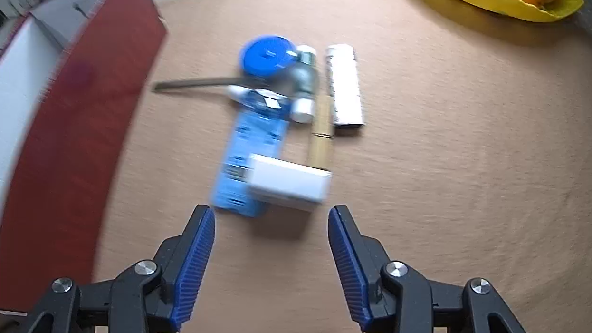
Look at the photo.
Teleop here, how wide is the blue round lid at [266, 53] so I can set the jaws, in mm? approximately 52 mm
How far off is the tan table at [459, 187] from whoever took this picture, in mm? approximately 182 mm
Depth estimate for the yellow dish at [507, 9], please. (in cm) approximately 21.2 cm
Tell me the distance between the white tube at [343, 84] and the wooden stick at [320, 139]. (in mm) approximately 54 mm
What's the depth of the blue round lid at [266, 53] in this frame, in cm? approximately 25.2 cm
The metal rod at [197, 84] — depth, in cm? approximately 26.1 cm
